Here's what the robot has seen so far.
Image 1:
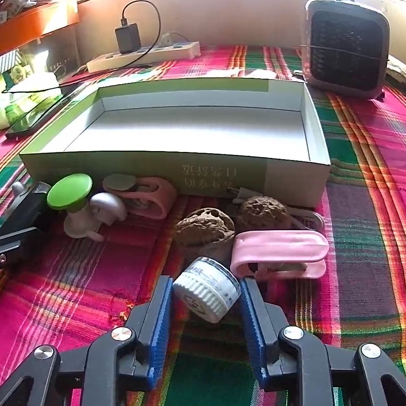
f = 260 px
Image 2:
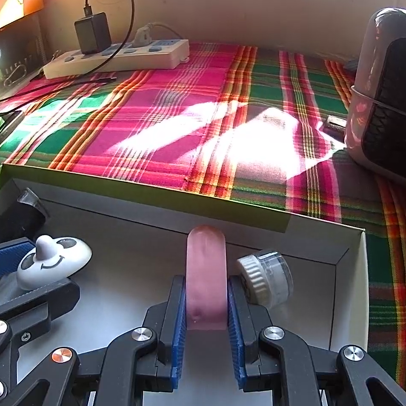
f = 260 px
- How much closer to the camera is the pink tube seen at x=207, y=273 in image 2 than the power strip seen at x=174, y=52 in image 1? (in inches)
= 13.0
